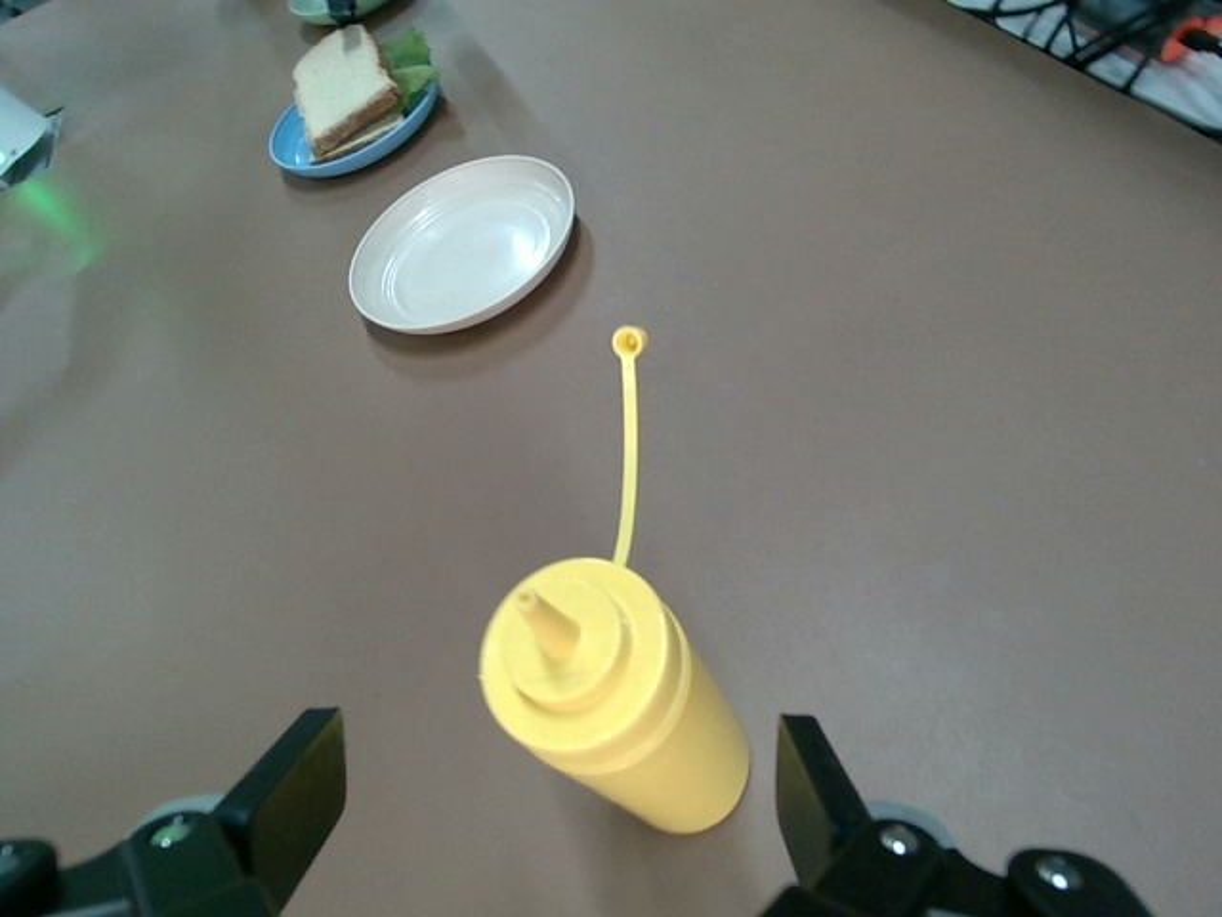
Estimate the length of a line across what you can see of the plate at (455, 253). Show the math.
Actual span ≈ 19.6 cm
Opposite edges: (353, 301), (572, 192)
Span in the image = √((572 - 353)² + (301 - 192)²) = 245 px
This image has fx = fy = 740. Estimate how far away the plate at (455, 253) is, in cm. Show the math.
Distance from the camera = focal length × actual span / span in the image = 740 × 19.6 / 245 = 59.2 cm
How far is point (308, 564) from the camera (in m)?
0.486
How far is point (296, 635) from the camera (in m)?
0.458
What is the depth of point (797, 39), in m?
0.657
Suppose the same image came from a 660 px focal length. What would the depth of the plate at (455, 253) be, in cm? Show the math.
Distance from the camera = focal length × actual span / span in the image = 660 × 19.6 / 245 = 52.8 cm
